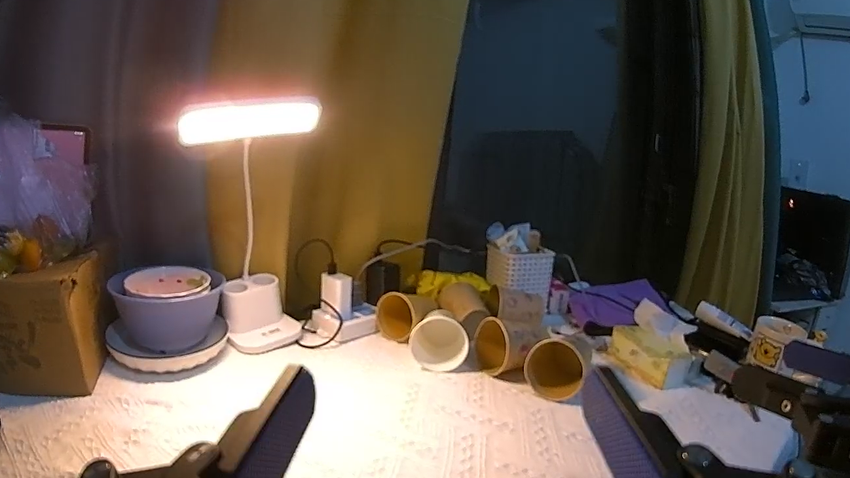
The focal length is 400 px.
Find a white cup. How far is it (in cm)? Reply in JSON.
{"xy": [439, 342], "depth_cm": 49.7}
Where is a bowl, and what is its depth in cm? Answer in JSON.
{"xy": [158, 324], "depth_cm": 36.7}
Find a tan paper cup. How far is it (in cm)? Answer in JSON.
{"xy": [399, 312], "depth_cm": 58.7}
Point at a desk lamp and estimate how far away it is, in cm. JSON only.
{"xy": [253, 309], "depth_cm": 50.2}
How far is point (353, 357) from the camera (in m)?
0.504
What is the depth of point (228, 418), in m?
0.330
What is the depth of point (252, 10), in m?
0.390
